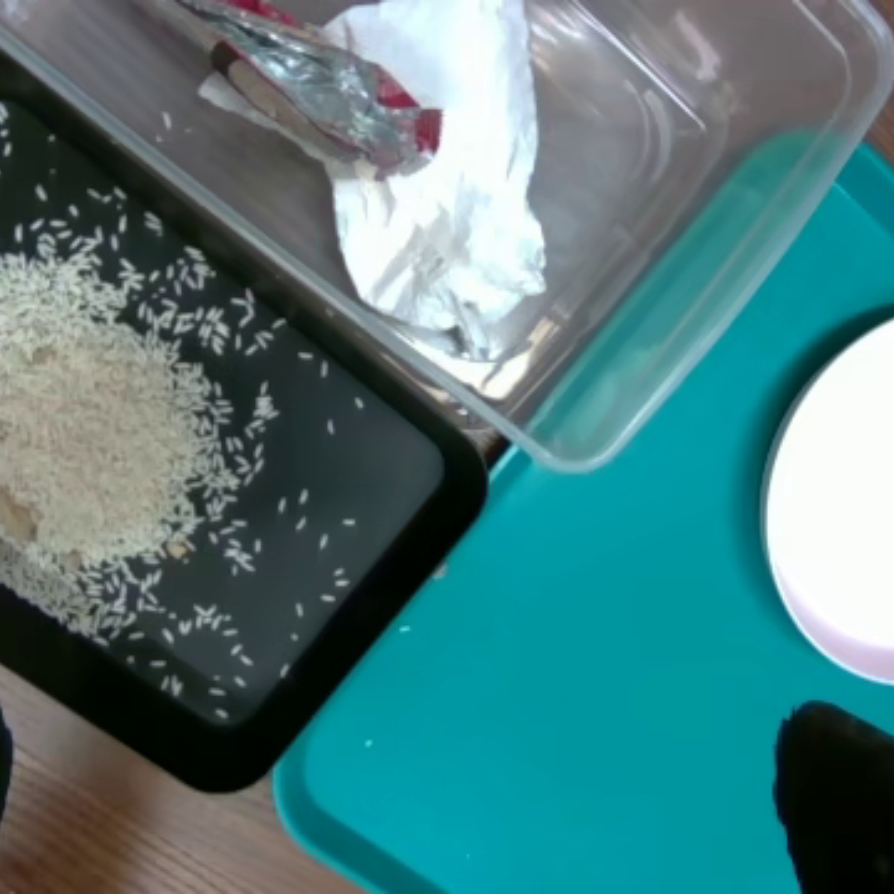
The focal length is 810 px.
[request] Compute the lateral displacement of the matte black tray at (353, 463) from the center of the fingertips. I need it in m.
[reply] It's 0.020m to the left.
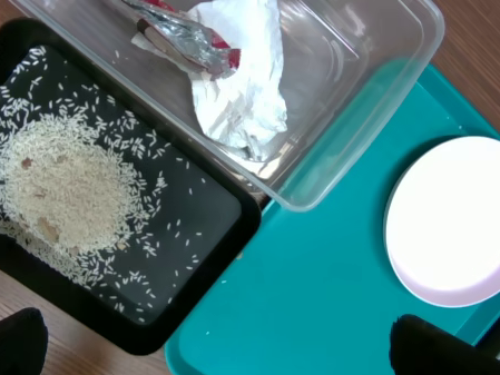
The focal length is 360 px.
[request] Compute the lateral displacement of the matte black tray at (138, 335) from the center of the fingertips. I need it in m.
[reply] It's 0.084m to the left.
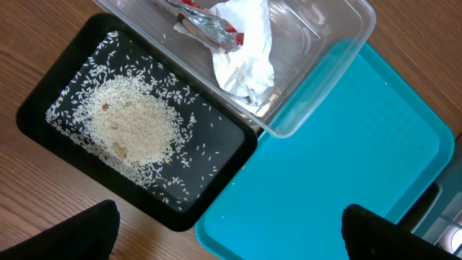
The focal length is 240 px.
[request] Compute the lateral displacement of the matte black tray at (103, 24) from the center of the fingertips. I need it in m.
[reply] It's 0.175m to the left.
